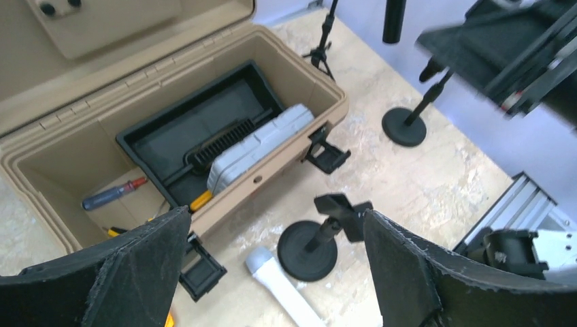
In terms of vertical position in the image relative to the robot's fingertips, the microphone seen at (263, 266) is further down.
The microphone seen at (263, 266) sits 34.8 cm from the gripper's fingertips.
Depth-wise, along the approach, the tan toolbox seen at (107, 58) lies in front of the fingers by 31.0 cm.
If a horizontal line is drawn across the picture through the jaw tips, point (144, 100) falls above it.
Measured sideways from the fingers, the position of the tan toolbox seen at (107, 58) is 25.7 cm left.
